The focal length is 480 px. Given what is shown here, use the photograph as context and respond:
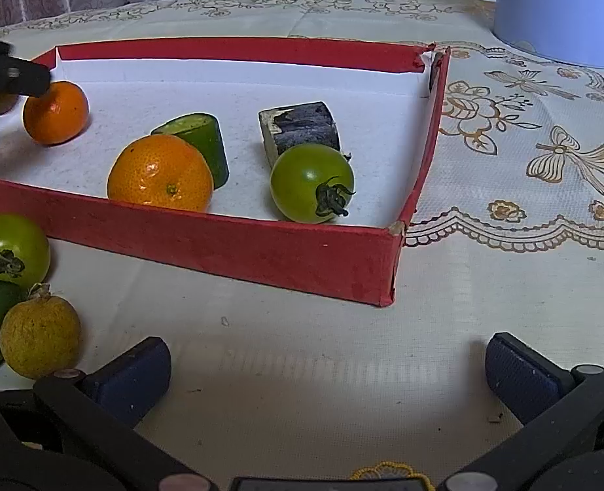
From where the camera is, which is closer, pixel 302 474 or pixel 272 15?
pixel 302 474

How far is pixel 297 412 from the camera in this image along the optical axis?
0.461ft

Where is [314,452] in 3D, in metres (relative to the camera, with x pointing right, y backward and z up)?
(0.003, -0.130, -0.059)

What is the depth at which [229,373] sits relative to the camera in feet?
0.50

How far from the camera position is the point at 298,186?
190 mm

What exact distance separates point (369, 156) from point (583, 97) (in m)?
0.20

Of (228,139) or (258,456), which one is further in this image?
(228,139)

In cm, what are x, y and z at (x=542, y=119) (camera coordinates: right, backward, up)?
(15.4, -28.0, 8.0)

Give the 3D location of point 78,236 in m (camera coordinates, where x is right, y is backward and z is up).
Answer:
(-0.098, -0.198, 0.003)

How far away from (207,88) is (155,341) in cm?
23.9

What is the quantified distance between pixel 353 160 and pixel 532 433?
0.636 feet

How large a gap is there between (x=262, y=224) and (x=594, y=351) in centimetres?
12.4

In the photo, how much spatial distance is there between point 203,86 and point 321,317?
221 millimetres

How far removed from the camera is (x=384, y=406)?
0.460 ft

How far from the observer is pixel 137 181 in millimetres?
180

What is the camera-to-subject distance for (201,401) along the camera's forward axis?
0.474 ft

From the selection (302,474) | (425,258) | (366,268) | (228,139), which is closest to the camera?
(302,474)

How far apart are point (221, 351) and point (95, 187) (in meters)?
0.13

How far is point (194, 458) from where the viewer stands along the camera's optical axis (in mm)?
129

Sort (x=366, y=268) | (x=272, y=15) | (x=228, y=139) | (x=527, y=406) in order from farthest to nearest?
(x=272, y=15), (x=228, y=139), (x=366, y=268), (x=527, y=406)

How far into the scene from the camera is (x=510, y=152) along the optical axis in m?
0.25

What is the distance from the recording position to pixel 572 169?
0.23 metres

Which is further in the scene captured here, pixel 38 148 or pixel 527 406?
pixel 38 148
